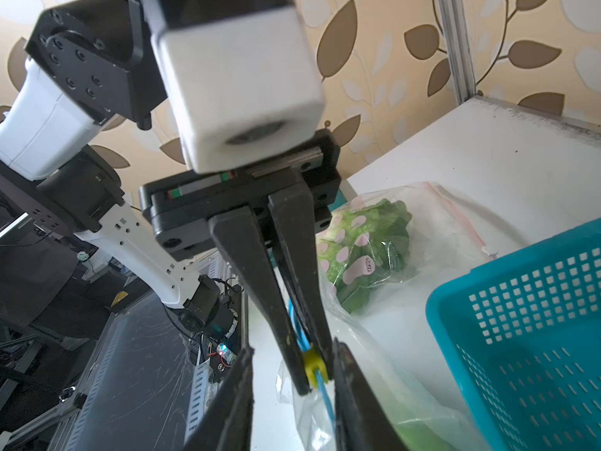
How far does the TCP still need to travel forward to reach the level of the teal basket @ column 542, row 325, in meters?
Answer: roughly 0.148 m
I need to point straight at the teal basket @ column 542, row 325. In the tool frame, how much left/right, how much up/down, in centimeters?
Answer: 28.2 cm to the right, 14.7 cm down
